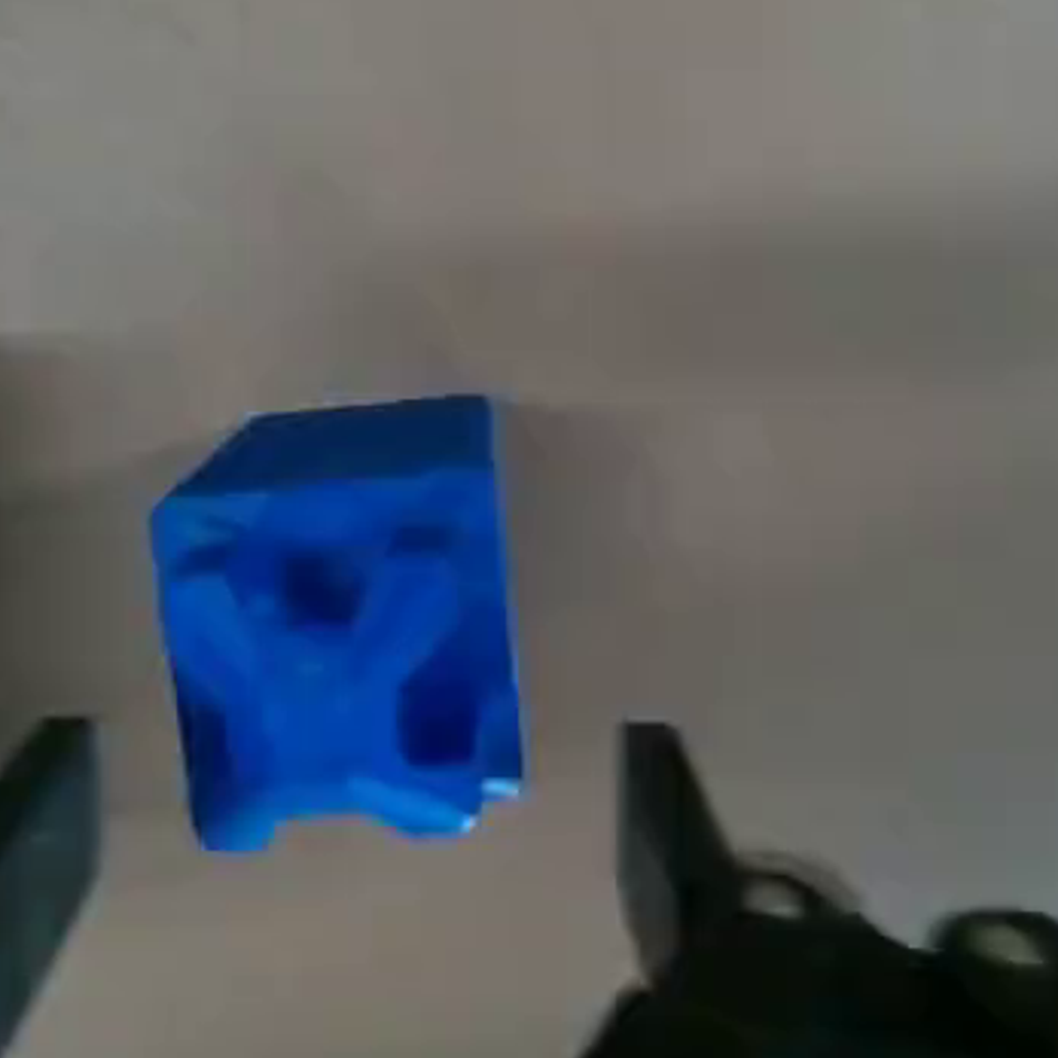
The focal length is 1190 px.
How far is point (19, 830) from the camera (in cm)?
11.9
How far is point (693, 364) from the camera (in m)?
0.217
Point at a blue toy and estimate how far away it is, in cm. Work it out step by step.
Location: (336, 617)
Opposite edges: (163, 645), (515, 609)
Apparent span = sqrt((515 - 163)^2 + (645 - 609)^2) = 354 px
Real span: about 4.4 cm
Depth = focal length * real span / apparent span = 1190 * 4.4 / 354 = 14.8 cm
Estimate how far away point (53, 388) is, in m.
0.219
